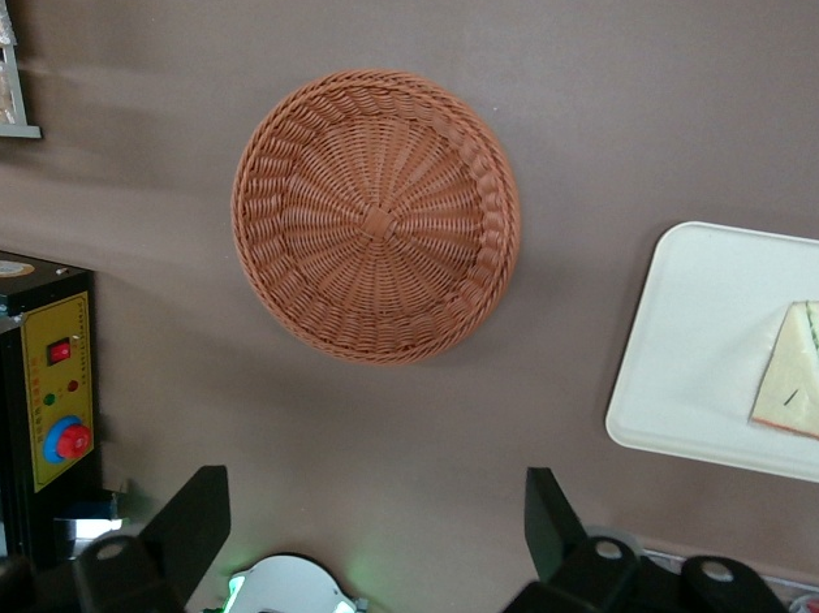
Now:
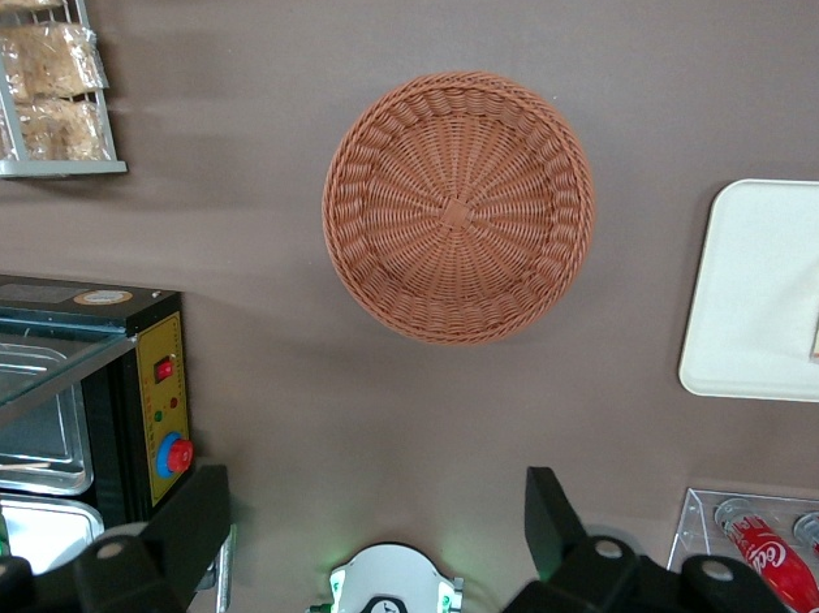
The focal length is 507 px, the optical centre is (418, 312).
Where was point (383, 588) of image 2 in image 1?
[273, 603]
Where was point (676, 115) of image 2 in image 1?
[626, 142]
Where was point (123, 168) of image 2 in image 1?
[36, 134]
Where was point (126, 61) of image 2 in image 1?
[42, 18]
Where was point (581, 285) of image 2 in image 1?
[509, 314]
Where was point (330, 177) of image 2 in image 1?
[240, 169]
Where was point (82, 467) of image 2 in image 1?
out of view
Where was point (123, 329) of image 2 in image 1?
[4, 307]
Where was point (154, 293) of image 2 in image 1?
[60, 269]
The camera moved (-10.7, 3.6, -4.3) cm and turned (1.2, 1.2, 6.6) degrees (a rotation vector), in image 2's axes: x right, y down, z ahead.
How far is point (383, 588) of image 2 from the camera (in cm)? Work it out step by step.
In image 1: (273, 603)
Lens distortion: small
Corrected for the turn = (273, 603) rotated by (-1.2, -1.2, -6.6) degrees = (295, 635)
Parallax in x = 295 - 383 = -88 px
Pixels from centre = 295 - 418 = -123 px
Depth = (focal length · move right - pixels from centre · move ahead) / parallax = (507 · (-10.7) - (-123) · (-4.3)) / (-88) = (-5424.9 - 528.9) / (-88) = -5953.8 / (-88) = 67.7 cm
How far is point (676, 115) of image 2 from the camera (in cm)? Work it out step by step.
In image 1: (626, 142)
Lens distortion: small
Corrected for the turn = (626, 142) rotated by (-1.2, -1.2, -6.6) degrees = (592, 133)
Parallax in x = 592 - 676 = -84 px
Pixels from centre = 592 - 418 = 174 px
Depth = (focal length · move right - pixels from centre · move ahead) / parallax = (507 · (-10.7) - 174 · (-4.3)) / (-84) = (-5424.9 - (-748.2)) / (-84) = -4676.7 / (-84) = 55.7 cm
